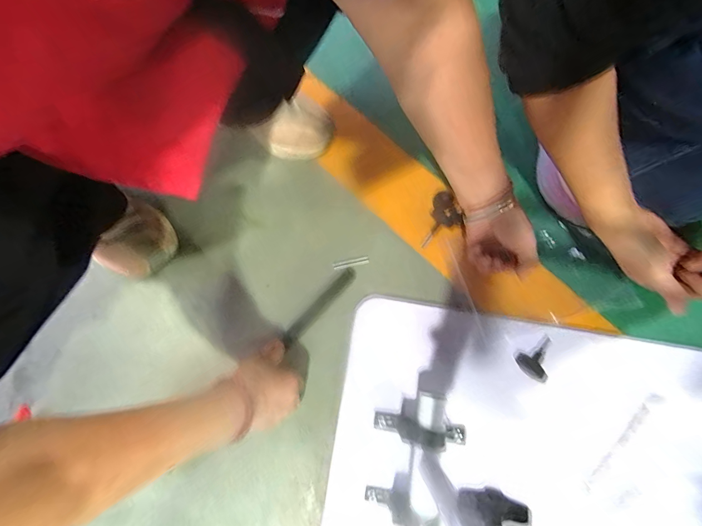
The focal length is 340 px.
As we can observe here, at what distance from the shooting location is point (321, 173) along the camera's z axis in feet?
1.720

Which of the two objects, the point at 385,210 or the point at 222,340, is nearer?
the point at 222,340

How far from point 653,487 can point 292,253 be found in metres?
0.520

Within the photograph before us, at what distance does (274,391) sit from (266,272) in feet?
0.581

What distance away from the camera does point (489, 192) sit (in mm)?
376

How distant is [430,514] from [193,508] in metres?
0.281

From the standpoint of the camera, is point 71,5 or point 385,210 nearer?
point 71,5

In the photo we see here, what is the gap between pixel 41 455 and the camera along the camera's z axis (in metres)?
0.193

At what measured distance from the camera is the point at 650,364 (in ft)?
1.394

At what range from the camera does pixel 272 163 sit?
1.690 ft

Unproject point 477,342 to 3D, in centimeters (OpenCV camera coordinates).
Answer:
(16.3, 10.3, 44.3)

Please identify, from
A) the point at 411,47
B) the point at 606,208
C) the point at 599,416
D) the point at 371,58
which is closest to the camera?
the point at 411,47

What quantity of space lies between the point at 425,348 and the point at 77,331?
1.555 feet

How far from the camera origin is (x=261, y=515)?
413 mm

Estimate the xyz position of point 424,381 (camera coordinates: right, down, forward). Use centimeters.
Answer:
(9.2, 15.0, 43.3)

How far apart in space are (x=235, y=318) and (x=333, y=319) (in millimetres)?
135

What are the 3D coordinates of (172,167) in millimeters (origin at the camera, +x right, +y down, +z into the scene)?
(-163, -87, 314)

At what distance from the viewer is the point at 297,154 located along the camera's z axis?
506 mm

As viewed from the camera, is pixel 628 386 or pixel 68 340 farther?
pixel 68 340

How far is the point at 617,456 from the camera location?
406mm

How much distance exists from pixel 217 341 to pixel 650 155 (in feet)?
1.762

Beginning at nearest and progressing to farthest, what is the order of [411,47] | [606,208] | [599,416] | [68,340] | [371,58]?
[411,47]
[606,208]
[599,416]
[68,340]
[371,58]

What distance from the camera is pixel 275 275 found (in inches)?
19.14
